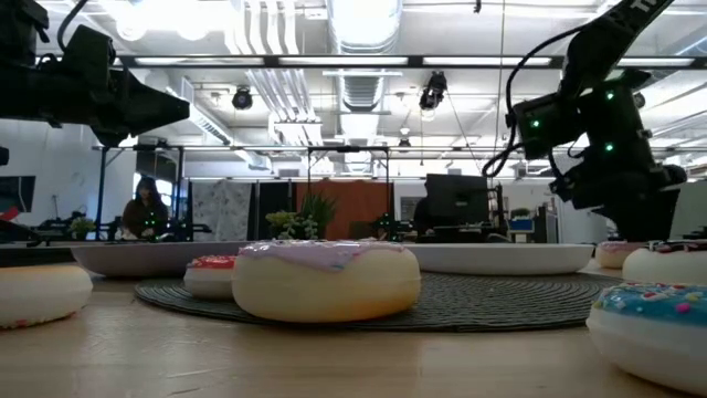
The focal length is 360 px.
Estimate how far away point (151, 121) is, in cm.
46.0
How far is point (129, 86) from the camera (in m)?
0.416
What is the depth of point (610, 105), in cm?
42.0
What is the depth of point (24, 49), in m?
0.393
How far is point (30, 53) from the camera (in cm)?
40.3
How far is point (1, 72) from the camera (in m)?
0.368
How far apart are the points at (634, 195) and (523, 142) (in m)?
0.137
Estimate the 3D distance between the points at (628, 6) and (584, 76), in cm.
10.2
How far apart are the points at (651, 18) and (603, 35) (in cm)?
7.1
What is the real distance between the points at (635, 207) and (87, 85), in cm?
56.7
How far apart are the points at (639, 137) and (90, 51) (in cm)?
58.2
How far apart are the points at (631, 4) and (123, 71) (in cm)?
59.5
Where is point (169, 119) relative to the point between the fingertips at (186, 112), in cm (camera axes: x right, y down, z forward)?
-2.0, 1.1, -0.2
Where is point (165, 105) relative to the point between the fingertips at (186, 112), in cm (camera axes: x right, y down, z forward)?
-1.3, -0.1, -2.8
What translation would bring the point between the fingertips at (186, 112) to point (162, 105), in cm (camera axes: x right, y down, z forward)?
-1.4, -0.1, -3.0
